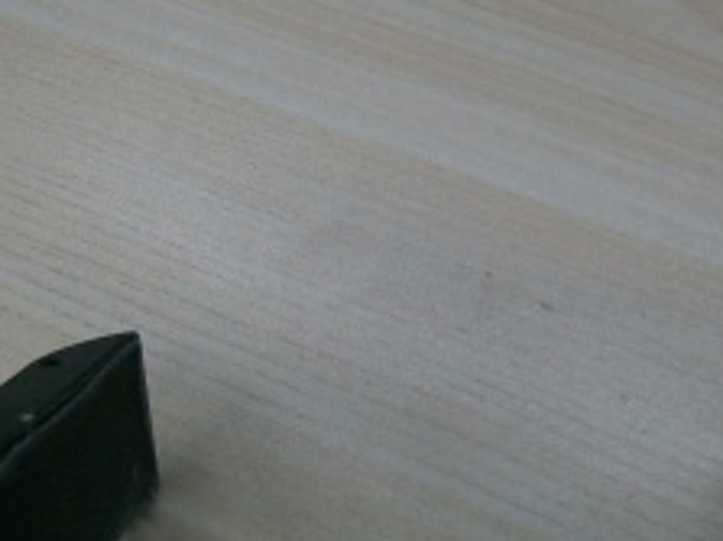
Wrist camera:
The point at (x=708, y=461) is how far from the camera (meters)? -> About 0.094m.
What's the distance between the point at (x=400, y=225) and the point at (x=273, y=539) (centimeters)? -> 5.3cm or so.
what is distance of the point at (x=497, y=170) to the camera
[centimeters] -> Around 12.2cm.
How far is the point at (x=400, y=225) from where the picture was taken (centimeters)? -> The camera is 11.8cm from the point at (x=400, y=225).
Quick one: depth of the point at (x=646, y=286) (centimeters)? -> The depth is 10.9cm.
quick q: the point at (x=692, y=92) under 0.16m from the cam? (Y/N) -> Y.
